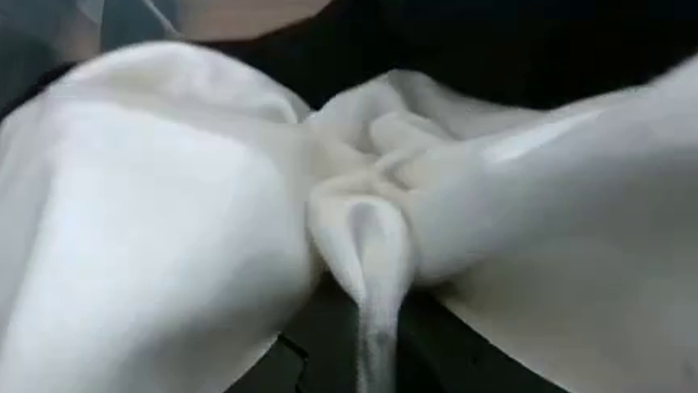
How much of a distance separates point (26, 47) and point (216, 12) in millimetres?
85

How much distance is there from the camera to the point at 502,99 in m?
0.173

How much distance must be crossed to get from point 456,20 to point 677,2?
66 mm

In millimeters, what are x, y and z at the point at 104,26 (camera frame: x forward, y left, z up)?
(218, 104, 72)

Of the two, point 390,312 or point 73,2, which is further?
point 73,2

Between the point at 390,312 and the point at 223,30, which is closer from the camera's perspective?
the point at 390,312

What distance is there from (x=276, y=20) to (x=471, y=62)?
8.0 cm

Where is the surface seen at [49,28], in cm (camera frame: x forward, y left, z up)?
(21.9, 12.9, 7.2)

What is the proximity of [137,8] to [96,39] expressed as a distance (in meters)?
0.022

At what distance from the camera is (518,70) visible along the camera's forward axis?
0.569 ft

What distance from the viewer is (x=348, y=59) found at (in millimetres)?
181

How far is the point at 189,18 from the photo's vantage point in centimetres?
21.6

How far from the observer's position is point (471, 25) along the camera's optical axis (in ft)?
0.577

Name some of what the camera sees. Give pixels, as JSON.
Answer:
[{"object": "white cloth", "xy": [276, 224]}]

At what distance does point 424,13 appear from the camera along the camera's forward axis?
178 mm

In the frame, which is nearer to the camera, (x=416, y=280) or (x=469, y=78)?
(x=416, y=280)

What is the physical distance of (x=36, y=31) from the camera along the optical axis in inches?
8.59

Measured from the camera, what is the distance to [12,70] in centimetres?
21.7
